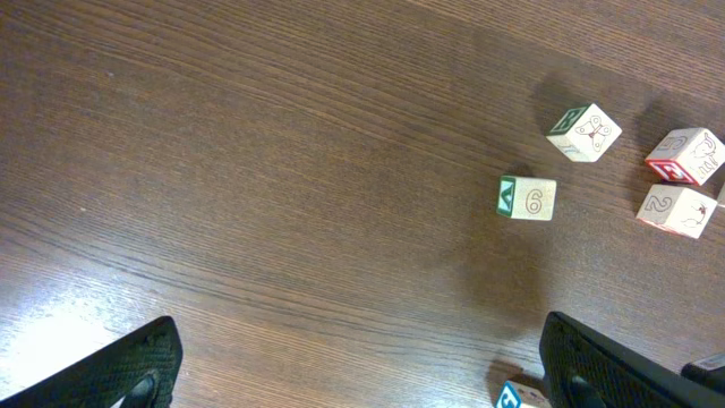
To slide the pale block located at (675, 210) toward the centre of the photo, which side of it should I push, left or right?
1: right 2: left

1

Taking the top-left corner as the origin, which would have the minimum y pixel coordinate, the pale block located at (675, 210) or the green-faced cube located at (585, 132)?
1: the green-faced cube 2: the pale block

1

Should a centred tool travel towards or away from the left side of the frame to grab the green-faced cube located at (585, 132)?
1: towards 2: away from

2

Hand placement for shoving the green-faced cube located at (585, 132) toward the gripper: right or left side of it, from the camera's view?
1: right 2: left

1

